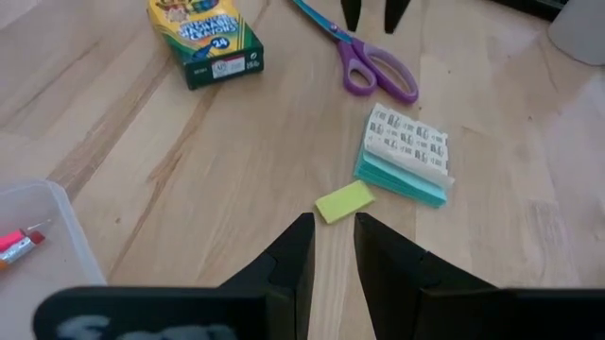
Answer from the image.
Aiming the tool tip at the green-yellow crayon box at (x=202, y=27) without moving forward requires 9.9 centimeters left and 8.0 centimeters up.
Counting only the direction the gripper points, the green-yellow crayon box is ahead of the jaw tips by 19.8 centimeters.
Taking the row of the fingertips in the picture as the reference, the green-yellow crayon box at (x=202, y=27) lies above it.
